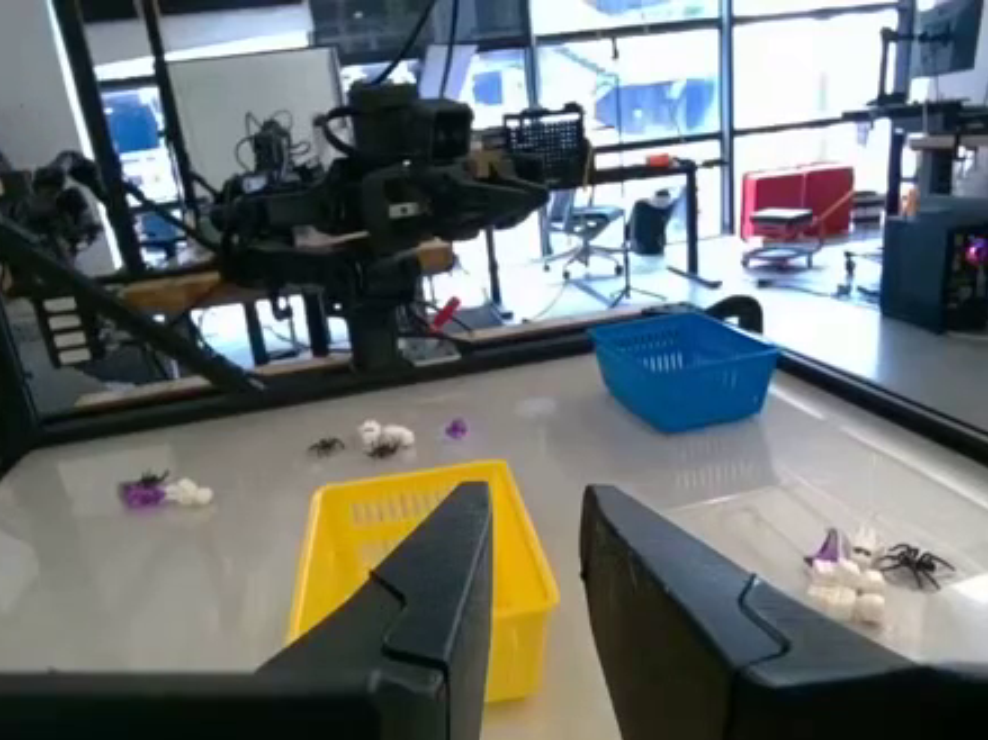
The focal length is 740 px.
Taking x to grow rightward, would the offset dx = x_object - x_centre for the spider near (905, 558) be positive or negative?
Answer: positive
To tap the spider on the edge farthest from the gripper, which edge should the gripper aim for, right or left as seen by the camera?
Answer: right
